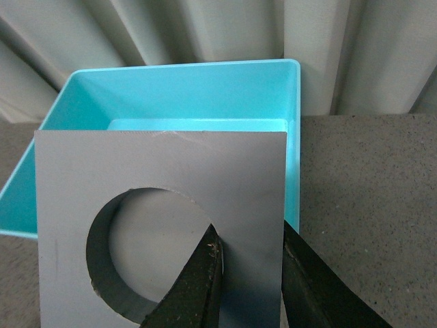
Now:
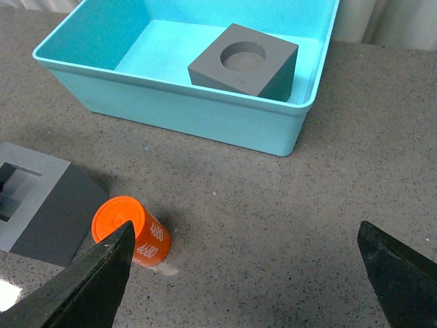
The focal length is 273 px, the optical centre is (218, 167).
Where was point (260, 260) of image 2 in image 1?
out of view
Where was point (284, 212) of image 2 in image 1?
out of view
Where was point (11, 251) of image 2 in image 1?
out of view
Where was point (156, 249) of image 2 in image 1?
out of view
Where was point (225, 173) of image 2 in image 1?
hidden
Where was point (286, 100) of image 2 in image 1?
hidden
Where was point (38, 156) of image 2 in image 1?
out of view
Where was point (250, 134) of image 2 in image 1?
hidden
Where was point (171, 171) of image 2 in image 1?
hidden
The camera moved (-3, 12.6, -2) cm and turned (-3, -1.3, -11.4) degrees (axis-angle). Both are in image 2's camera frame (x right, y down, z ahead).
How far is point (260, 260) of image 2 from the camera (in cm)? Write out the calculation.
In image 1: out of view, so can't triangulate
Estimated depth ≈ 26.6 cm
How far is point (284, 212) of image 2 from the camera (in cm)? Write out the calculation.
In image 1: out of view, so can't triangulate
Estimated depth ≈ 28.8 cm
